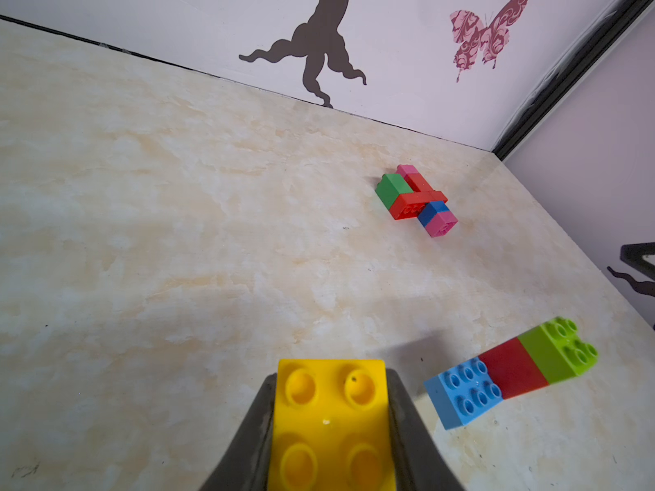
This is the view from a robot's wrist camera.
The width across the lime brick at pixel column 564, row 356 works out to 4 cm.
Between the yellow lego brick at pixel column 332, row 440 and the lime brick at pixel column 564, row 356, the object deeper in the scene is the lime brick.
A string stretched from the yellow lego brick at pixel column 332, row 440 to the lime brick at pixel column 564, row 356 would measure 18 cm.
